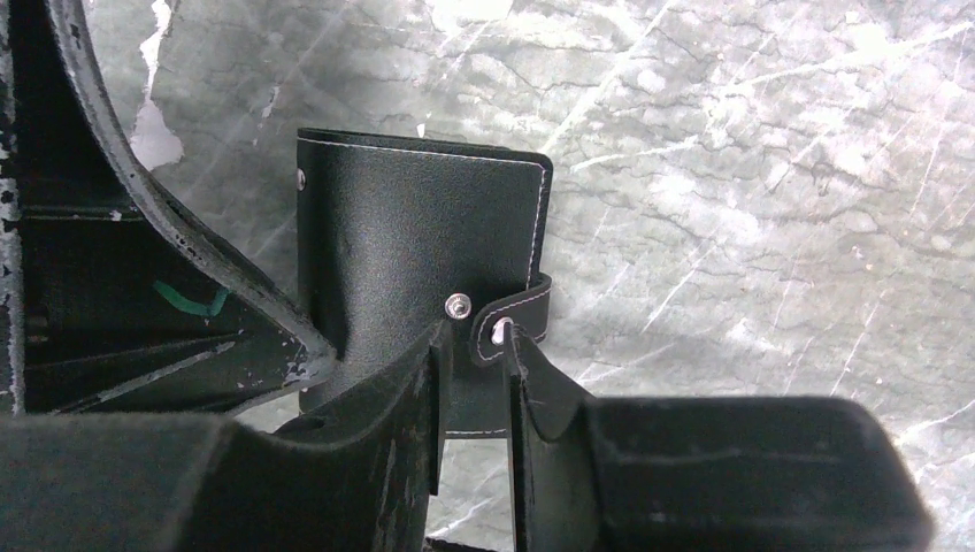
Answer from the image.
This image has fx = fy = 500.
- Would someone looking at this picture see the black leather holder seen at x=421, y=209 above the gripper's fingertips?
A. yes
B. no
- A
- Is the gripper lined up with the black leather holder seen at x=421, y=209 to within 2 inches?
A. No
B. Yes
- B
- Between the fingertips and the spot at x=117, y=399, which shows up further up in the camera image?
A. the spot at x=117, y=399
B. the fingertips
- B
